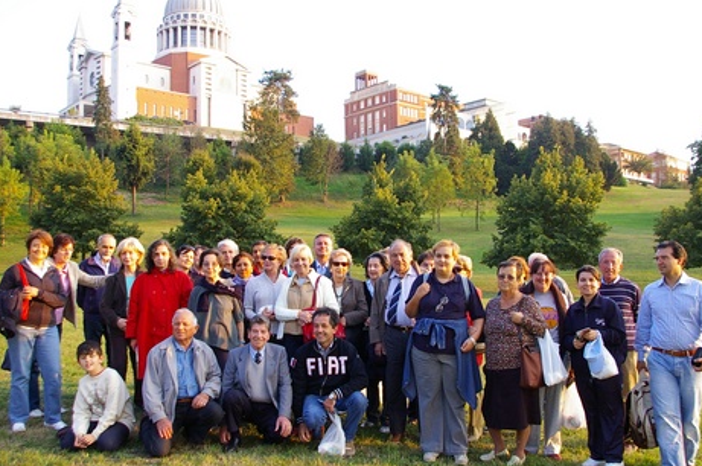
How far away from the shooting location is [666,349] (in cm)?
563

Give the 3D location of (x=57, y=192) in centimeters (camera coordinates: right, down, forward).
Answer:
(-1522, -208, 3220)

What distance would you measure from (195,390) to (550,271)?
147 inches

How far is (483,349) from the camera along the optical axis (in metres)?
6.38

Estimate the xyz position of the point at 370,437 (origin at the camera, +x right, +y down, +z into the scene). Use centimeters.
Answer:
(21, 220, 670)

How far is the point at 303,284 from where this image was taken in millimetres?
6859

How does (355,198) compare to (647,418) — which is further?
(355,198)

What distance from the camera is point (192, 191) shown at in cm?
3196

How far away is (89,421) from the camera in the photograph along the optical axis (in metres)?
6.03

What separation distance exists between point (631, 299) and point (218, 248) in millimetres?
4884

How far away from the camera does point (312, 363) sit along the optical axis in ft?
21.4

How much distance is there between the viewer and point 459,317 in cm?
608

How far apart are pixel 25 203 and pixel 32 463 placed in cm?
4721

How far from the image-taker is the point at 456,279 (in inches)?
243

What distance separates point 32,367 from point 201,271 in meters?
2.30

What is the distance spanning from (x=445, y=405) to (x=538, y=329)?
1163mm

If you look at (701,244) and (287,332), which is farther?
(701,244)

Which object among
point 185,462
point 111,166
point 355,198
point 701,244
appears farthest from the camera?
point 355,198

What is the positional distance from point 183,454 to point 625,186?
235 feet

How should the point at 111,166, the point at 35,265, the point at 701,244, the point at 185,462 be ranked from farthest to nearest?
the point at 111,166 → the point at 701,244 → the point at 35,265 → the point at 185,462

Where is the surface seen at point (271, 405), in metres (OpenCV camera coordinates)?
(-0.81, 1.78, 6.40)

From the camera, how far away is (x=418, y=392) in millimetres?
6204

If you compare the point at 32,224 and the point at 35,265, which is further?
the point at 32,224
